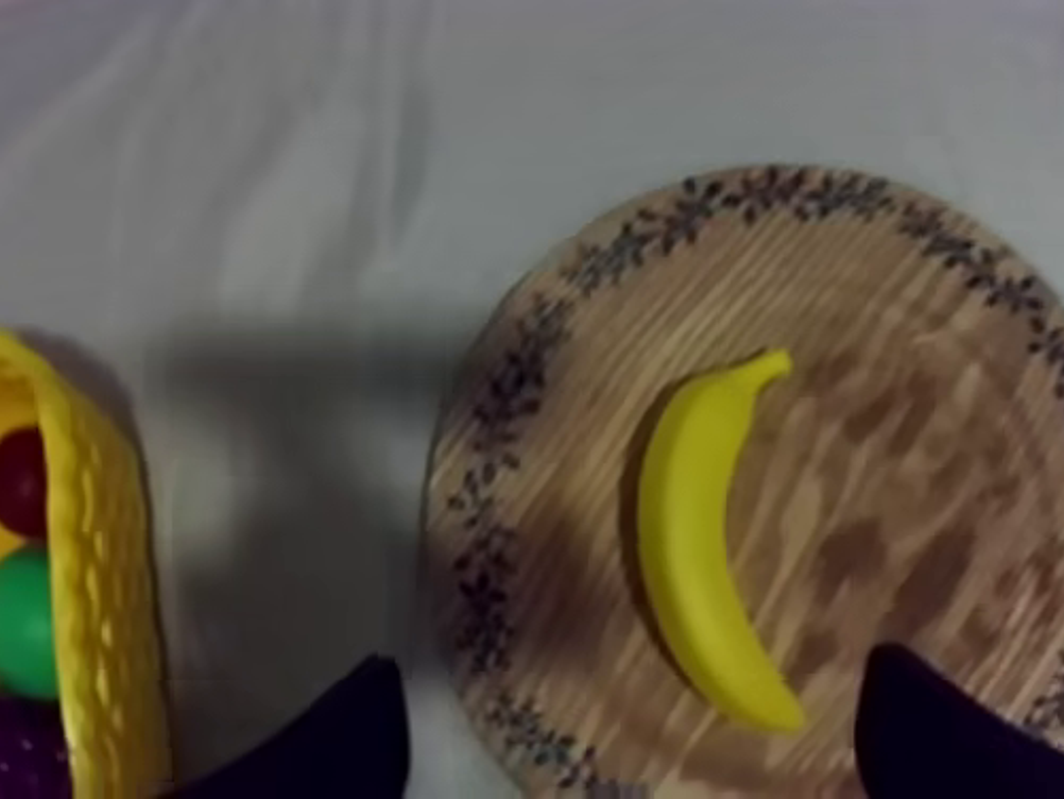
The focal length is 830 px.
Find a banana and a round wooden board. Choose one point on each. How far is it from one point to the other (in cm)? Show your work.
Banana: at (699, 542), depth ≈ 32.7 cm
Round wooden board: at (924, 532), depth ≈ 36.1 cm
Offset across the image ≈ 11.0 cm
Depth offset = 36.1 - 32.7 = 3.4 cm
Total distance = √(offset across the image² + depth offset²) = √(11.0² + 3.4²) = 11.5 cm
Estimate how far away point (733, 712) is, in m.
0.330
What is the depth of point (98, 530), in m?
0.258
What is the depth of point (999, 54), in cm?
41.7
